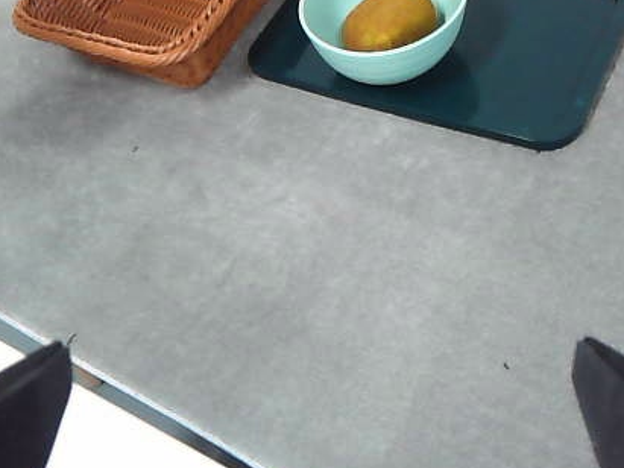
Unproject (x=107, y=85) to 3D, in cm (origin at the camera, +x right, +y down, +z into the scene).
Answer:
(-17.4, -12.6, 57.9)

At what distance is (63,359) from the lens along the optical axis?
12.4cm

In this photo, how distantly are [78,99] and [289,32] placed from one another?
0.187 meters

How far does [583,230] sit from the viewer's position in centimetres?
40.8

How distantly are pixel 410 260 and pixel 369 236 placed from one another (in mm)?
32

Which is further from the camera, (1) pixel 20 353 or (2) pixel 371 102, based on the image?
(2) pixel 371 102

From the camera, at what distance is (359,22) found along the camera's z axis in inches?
19.14

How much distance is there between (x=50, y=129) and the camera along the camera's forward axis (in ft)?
1.853

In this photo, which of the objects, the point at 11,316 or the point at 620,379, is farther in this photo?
the point at 11,316

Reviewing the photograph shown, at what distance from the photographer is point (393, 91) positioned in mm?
496

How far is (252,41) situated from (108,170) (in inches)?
6.32

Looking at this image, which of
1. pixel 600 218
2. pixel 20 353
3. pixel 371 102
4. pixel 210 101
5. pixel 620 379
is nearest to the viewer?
pixel 620 379

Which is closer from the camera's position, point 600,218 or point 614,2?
point 600,218

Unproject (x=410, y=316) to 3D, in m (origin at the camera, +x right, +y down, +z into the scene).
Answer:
(0.058, 0.049, 0.405)

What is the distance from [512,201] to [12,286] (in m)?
0.345

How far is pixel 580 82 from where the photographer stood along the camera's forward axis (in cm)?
45.9

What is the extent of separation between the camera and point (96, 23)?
608mm

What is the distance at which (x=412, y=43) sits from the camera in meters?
0.474

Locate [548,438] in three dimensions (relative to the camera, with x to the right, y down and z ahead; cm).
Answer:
(12.0, 10.3, 35.3)

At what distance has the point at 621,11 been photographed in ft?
1.579

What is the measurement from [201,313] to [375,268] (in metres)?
0.115

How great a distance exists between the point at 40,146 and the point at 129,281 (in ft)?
0.556

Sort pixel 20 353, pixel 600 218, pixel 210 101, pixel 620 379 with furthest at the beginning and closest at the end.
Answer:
pixel 210 101 > pixel 20 353 > pixel 600 218 > pixel 620 379
